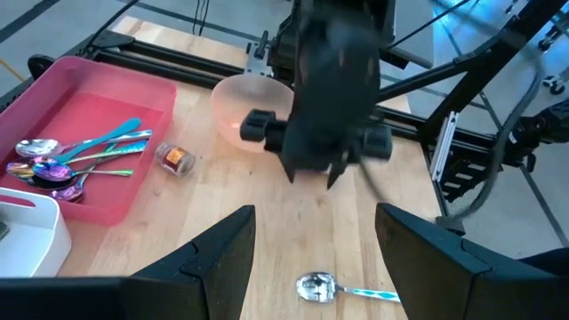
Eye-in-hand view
What forward distance along the tool axis separates the fingertips from the small jar at column 176, row 160?
Answer: 0.315 metres
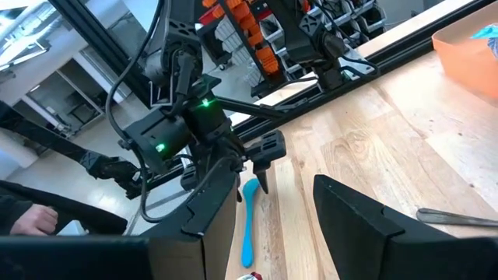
What forward distance along the tool axis separates the fingertips from the orange bin at column 469, row 61?
Answer: 0.267 metres
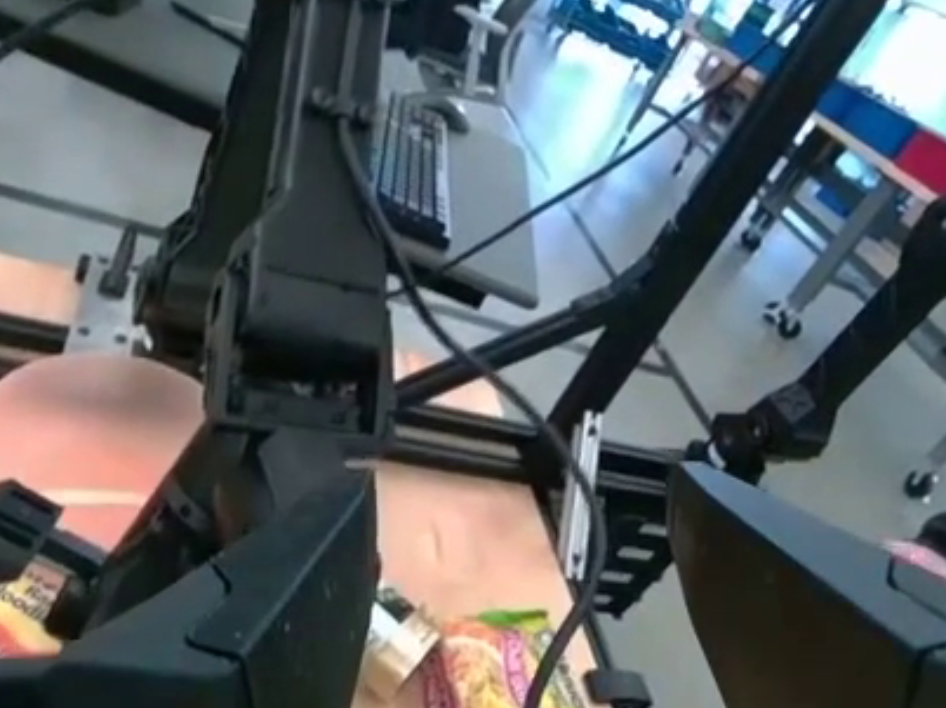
What forward distance along the tool axis separates the fingertips from the snack packet at column 478, row 676?
Answer: 0.310 metres
